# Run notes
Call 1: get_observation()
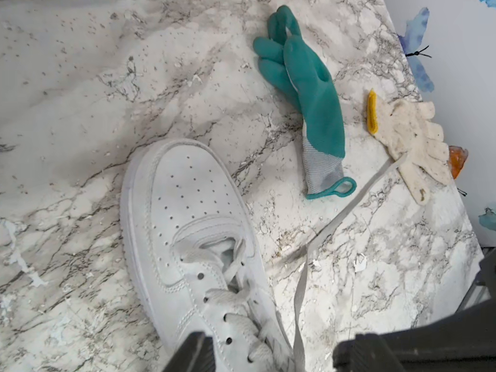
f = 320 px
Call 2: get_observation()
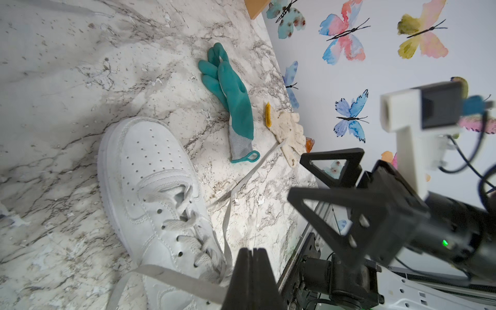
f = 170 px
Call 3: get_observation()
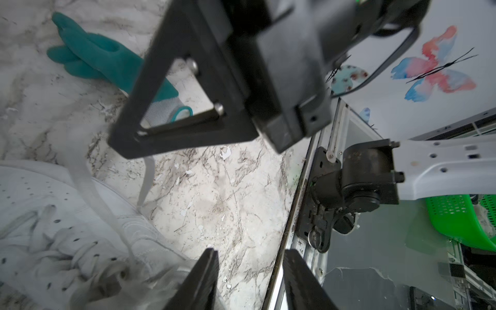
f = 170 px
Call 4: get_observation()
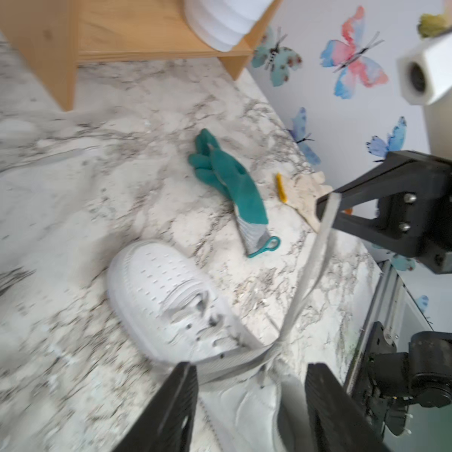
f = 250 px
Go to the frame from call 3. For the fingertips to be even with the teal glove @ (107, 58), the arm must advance 20 centimeters.
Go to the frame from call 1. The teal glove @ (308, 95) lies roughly 28 centimeters from the fingertips.
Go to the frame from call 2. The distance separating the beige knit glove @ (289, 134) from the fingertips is 43 centimeters.
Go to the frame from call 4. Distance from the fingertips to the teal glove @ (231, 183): 31 centimeters.
